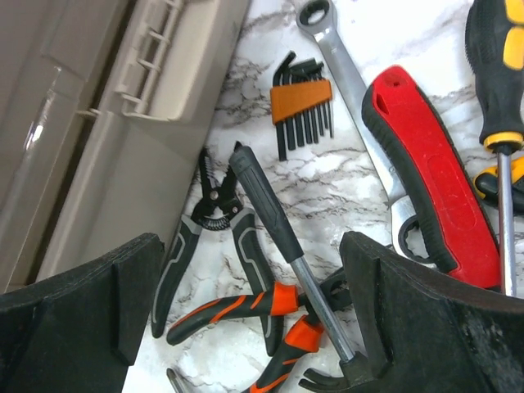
### I'm about to grab the black handle at 244,164. How wide is it in centimeters? Tell me briefly.
1.5 centimetres, roughly.

### Need the closer of the bright bare-metal wrench at 321,30 and the black handle at 244,164 to the camera. Tell me briefly.
The black handle, it seems.

### length the black handle at 244,164 please
Measure in centimeters. Answer in a sentence.
It's about 7.8 centimetres long.

